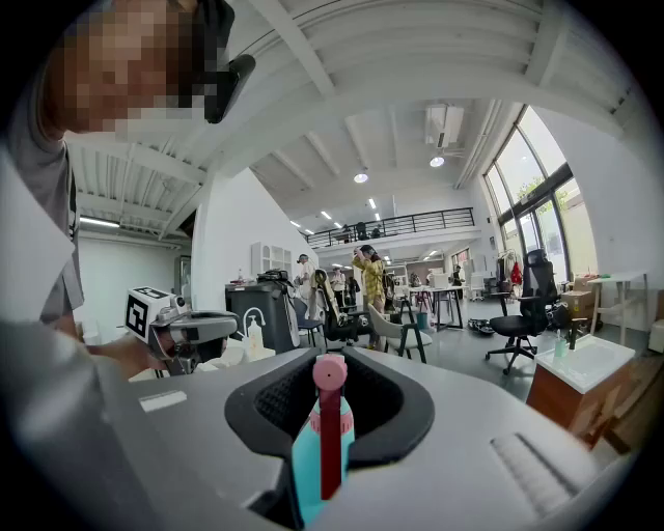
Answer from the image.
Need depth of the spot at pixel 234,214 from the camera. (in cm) Roughly 247.0 cm from the viewpoint.
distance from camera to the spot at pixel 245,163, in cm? Approximately 140.5 cm.
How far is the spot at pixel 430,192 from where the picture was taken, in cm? Estimated at 598.5 cm.
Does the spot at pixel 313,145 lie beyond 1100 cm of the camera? no
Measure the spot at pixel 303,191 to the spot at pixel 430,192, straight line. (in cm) 606.5 cm
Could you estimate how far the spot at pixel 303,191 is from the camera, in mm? Maybe 7444 mm.
